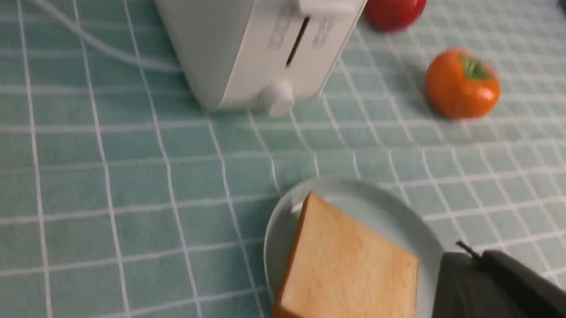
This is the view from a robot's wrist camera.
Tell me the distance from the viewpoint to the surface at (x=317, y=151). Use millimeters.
506 millimeters
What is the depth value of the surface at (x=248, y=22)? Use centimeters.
37.6 centimeters
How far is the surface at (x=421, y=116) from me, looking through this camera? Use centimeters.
62.0 centimeters
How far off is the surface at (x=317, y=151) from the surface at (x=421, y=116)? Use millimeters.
182 millimeters
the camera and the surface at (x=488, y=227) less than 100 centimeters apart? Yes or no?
yes
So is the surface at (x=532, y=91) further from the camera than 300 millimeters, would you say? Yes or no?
yes
